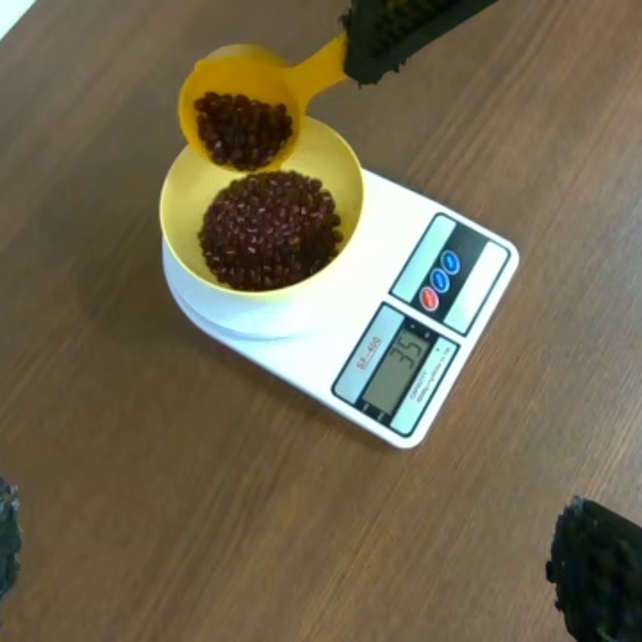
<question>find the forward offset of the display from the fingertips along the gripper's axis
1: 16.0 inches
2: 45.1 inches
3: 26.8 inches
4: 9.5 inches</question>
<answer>4</answer>
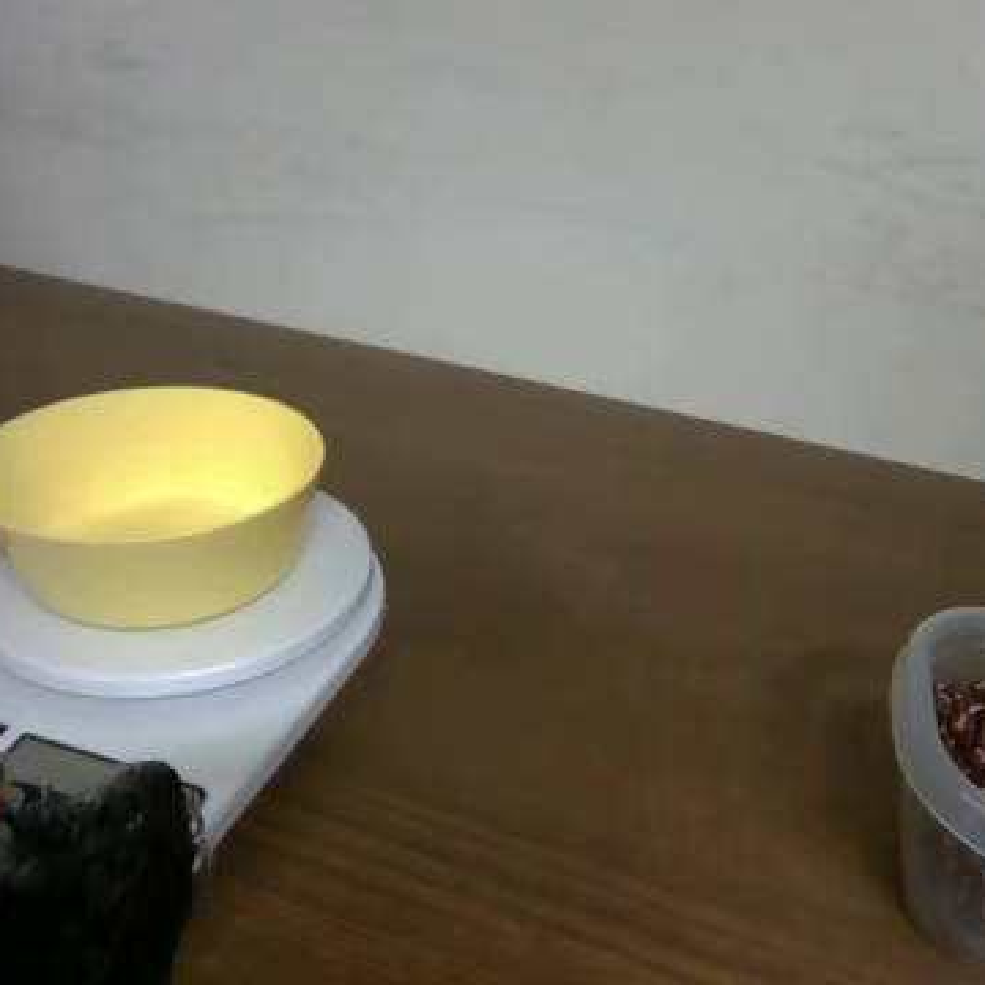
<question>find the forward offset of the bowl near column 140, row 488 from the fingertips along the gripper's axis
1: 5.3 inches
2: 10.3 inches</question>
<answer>2</answer>
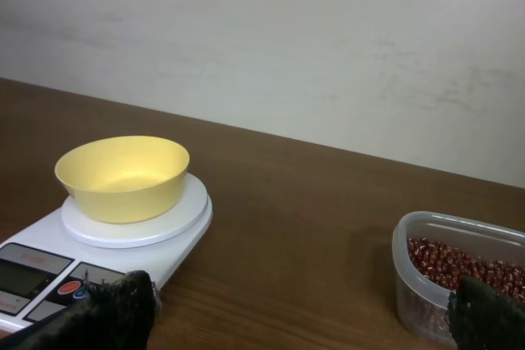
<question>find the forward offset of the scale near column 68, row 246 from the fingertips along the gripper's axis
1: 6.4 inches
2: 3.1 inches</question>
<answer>1</answer>
